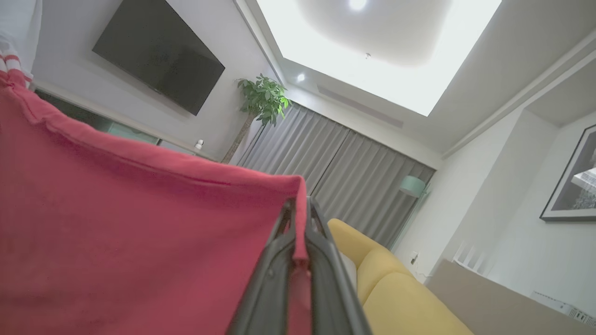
Could you tell me how far apart the black flat television at column 158, row 74 and the spot at column 269, row 33 really are?
[A] 1.72 meters
[B] 3.67 meters
A
Distance from the spot at column 459, row 171 to the spot at column 332, row 83?
[A] 7.03 meters
[B] 1.25 meters
[C] 2.23 meters
[D] 3.96 meters
C
Tell me the distance from the viewpoint to the spot at column 130, row 77.
[A] 2.08 meters
[B] 0.35 meters
[C] 1.15 meters
[D] 0.63 meters
A
The black flat television at column 158, row 74 is how far from the camera?
[A] 4.63 meters
[B] 2.20 meters
[C] 1.05 meters
B
Is the spot at column 459, row 171 farther from the camera than the spot at column 332, row 83?
[A] No
[B] Yes
A
